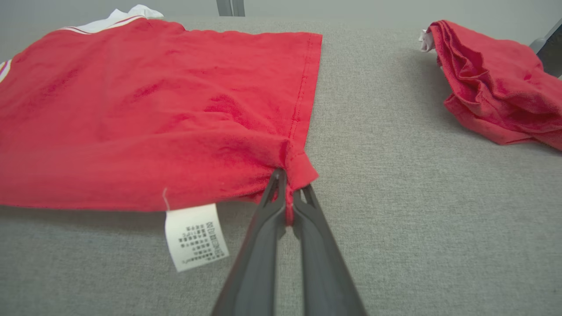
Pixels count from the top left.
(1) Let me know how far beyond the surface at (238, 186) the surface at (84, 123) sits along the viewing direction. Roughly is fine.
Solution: approximately 9 cm
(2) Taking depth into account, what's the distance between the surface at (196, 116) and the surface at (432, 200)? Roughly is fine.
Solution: approximately 21 cm
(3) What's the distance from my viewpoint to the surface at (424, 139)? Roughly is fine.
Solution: approximately 21 cm
